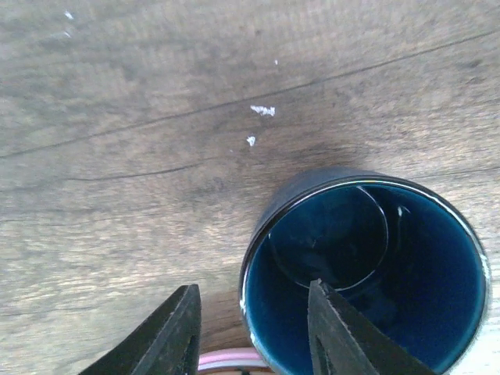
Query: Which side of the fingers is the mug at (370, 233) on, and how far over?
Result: Roughly 2.7 in to the right for the mug at (370, 233).
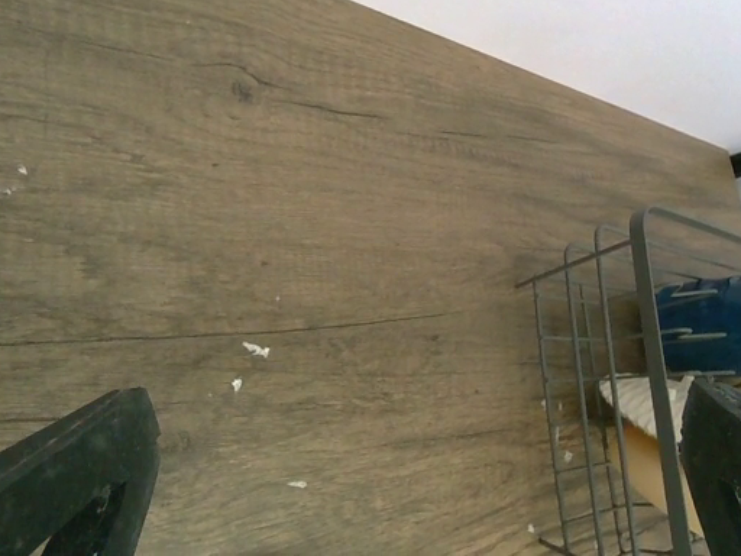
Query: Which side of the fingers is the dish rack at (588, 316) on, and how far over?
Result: Roughly 5.8 in to the right for the dish rack at (588, 316).
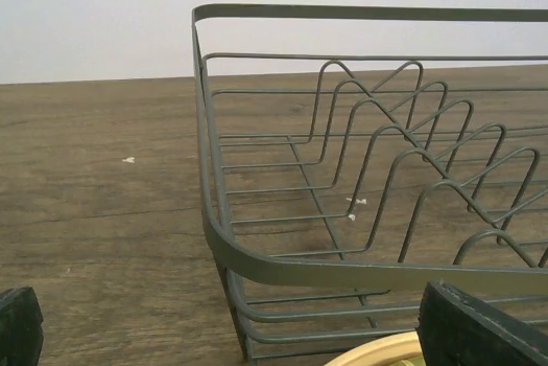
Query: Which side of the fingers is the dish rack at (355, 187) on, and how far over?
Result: Roughly 3.9 in to the right for the dish rack at (355, 187).
